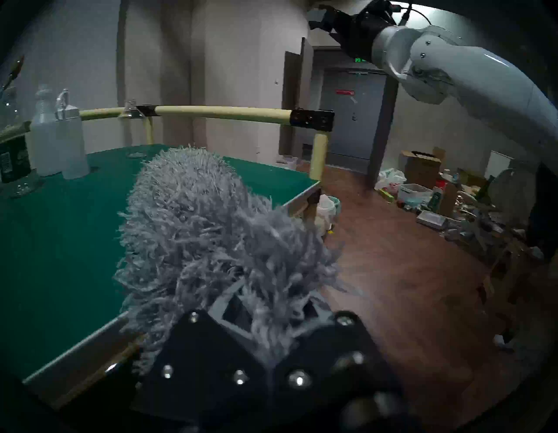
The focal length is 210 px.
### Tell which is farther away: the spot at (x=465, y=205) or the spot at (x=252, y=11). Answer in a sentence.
Between the spot at (x=465, y=205) and the spot at (x=252, y=11), the more distant from the lens is the spot at (x=465, y=205).

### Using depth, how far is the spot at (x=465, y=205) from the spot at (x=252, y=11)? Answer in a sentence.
The estimated distance from the spot at (x=252, y=11) to the spot at (x=465, y=205) is 3.41 meters.

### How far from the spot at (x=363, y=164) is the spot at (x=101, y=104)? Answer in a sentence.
Measured in 3D, the distance from the spot at (x=101, y=104) to the spot at (x=363, y=164) is 4.78 meters.

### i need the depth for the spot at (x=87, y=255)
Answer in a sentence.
The distance between the lens and the spot at (x=87, y=255) is 0.16 meters.

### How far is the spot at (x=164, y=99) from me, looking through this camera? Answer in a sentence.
The image puts the spot at (x=164, y=99) at a depth of 1.64 meters.

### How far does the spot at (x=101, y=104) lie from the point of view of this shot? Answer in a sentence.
In camera coordinates, the spot at (x=101, y=104) has a depth of 1.09 meters.

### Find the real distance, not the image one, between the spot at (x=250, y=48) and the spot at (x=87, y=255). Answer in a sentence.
The spot at (x=250, y=48) and the spot at (x=87, y=255) sit about 2.64 meters from each other.

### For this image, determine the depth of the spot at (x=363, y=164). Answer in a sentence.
The distance between the lens and the spot at (x=363, y=164) is 4.71 meters.

